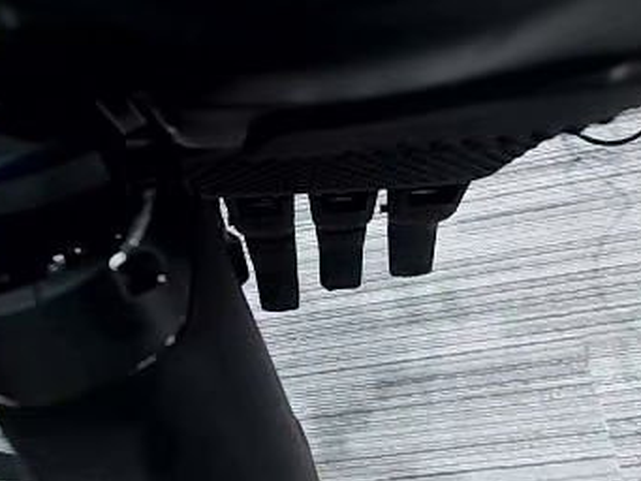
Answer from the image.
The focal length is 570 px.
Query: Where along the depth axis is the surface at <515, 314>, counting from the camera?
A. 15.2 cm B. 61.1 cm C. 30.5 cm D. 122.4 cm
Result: B
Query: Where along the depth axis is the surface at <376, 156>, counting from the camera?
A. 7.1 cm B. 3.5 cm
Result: A
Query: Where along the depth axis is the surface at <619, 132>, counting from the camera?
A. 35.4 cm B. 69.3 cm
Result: B
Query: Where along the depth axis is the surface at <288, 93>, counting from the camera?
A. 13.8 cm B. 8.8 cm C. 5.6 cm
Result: C
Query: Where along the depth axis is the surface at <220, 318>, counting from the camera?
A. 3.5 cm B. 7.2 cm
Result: B
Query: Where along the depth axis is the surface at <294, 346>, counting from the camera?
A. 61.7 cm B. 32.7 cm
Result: A
